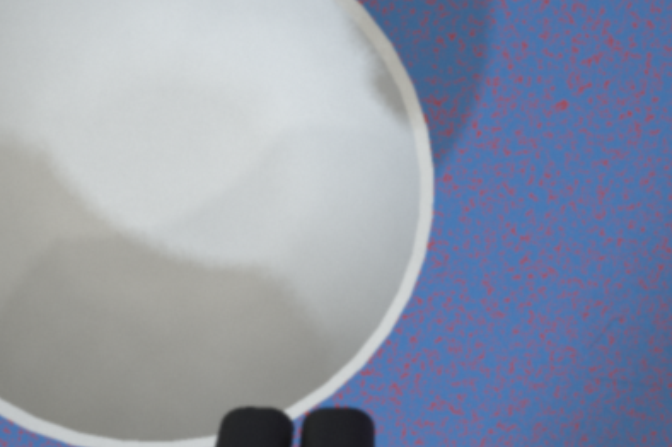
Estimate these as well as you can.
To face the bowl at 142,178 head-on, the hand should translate 1.6 in left and 0.7 in up.
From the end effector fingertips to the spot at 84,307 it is 2.9 in.
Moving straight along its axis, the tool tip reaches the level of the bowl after 2.5 in.
